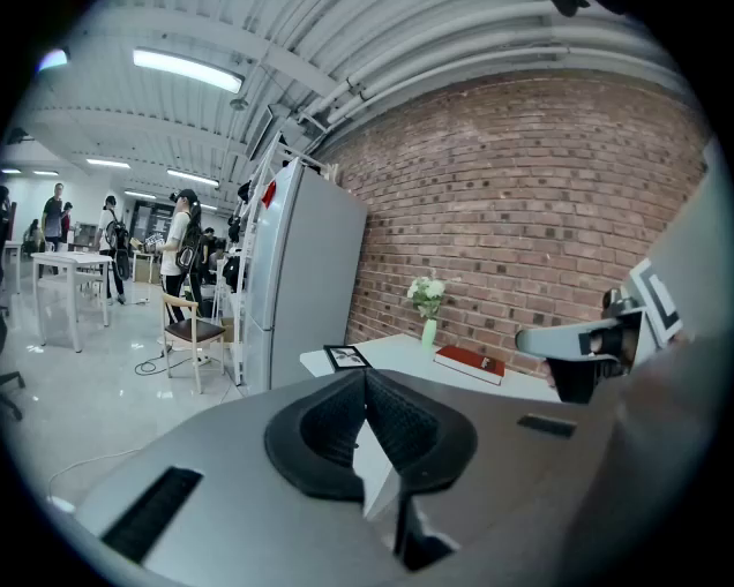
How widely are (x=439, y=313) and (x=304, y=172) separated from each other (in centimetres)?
94.4

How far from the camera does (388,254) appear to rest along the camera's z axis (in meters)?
1.02

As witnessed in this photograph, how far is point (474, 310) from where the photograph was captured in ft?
2.27

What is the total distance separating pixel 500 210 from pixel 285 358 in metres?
1.25

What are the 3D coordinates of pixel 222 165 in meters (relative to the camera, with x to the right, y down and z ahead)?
(-2.606, -2.293, 2.117)

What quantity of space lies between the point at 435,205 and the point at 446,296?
1.581 ft

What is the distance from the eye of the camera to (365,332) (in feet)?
3.62

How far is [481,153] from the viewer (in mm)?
641

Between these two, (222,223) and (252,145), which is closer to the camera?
(252,145)

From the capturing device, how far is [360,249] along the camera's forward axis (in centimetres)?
117.6

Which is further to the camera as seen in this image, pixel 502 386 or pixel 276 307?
pixel 276 307

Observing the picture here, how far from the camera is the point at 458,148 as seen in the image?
0.72 m

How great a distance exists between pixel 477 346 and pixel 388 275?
0.60 m

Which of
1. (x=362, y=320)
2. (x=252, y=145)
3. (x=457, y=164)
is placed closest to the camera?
(x=457, y=164)

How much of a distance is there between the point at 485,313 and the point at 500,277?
0.538 feet

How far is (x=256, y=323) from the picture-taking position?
79.5cm

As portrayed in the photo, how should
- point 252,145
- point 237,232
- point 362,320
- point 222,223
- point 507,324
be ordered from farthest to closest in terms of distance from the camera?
point 222,223 → point 252,145 → point 237,232 → point 362,320 → point 507,324

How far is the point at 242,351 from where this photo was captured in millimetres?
1039

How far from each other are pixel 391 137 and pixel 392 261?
977 mm

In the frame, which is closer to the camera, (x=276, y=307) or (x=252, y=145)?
(x=276, y=307)

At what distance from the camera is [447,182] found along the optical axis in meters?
0.78

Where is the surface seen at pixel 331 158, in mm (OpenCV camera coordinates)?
(-374, -1445, 1555)

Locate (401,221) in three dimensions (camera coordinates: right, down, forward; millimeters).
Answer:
(201, -421, 968)
